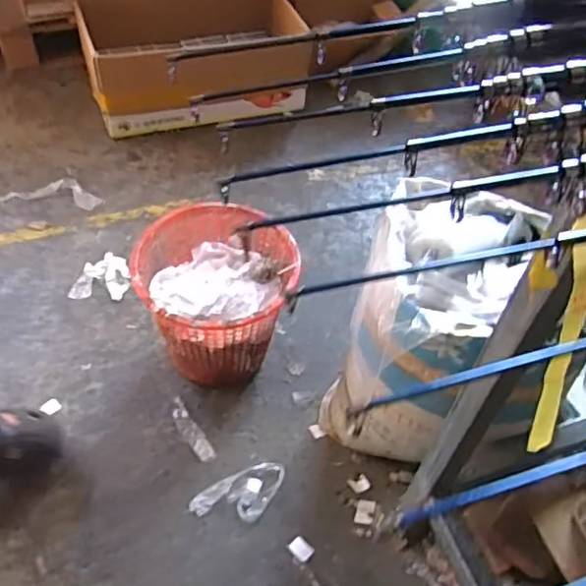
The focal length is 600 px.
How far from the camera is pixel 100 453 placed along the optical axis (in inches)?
41.98

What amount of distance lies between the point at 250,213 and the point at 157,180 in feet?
1.726

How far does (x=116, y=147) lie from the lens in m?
1.622

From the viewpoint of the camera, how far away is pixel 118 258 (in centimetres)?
134.3

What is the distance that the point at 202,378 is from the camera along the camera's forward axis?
45.42 inches

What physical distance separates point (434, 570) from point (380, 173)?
3.209ft

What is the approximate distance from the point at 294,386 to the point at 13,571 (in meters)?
0.558

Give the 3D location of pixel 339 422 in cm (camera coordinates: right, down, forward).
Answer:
(8.8, 24.3, 113.1)

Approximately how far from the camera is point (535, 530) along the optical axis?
0.932 meters

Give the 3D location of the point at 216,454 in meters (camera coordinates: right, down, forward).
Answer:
(-0.136, 0.290, 1.078)

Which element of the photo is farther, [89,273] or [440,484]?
[89,273]

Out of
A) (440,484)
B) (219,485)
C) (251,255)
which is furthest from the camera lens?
(251,255)

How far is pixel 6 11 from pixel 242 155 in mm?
777

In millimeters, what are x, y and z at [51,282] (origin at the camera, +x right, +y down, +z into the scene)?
(-527, -23, 1313)

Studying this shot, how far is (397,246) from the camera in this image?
857 millimetres

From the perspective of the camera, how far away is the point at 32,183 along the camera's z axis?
1.491 meters

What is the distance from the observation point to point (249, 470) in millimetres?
1053

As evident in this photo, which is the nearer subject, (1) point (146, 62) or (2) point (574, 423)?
(2) point (574, 423)

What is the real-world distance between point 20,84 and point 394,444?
1509 mm

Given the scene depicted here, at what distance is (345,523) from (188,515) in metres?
0.263

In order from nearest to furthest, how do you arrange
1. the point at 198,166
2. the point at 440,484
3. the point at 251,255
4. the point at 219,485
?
the point at 440,484 < the point at 219,485 < the point at 251,255 < the point at 198,166

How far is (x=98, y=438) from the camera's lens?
1.085m
